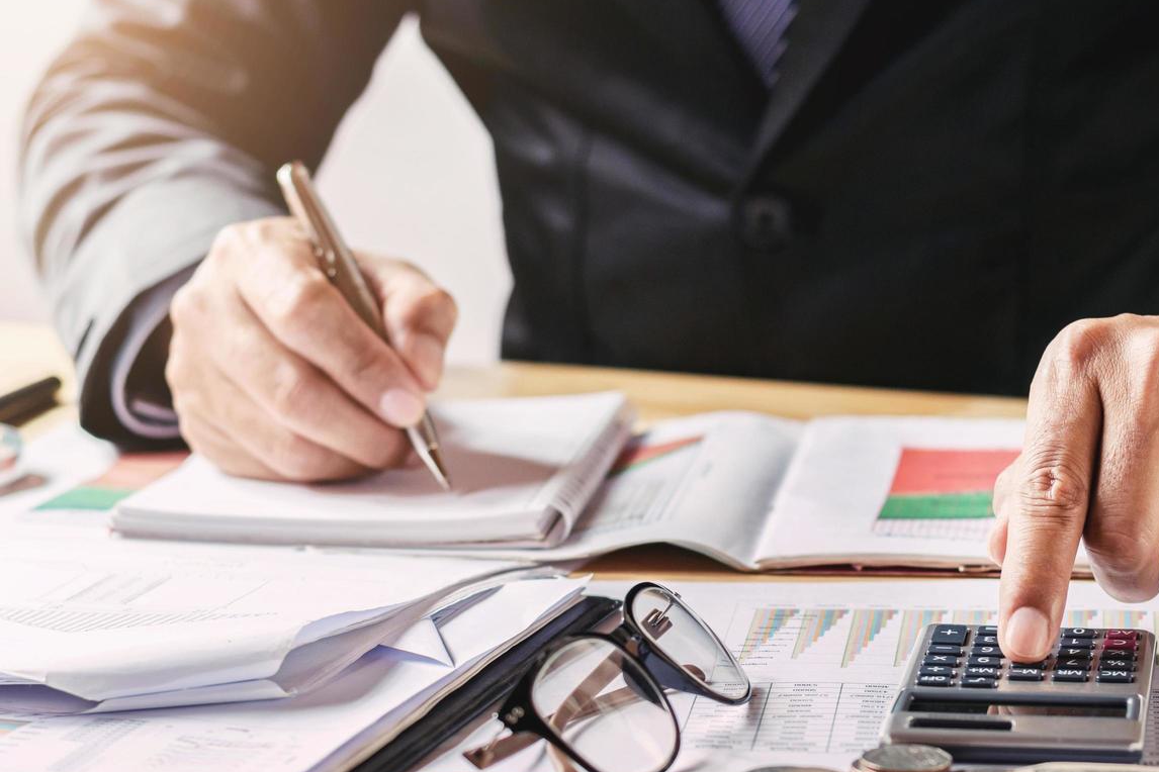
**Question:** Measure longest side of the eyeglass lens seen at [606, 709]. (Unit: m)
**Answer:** Maybe 0.045m.

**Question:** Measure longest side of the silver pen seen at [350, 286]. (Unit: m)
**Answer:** Maybe 0.138m.

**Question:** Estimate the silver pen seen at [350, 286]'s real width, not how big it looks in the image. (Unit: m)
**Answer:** About 0.011m across.

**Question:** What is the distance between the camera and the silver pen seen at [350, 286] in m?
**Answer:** It's about 0.874m away.

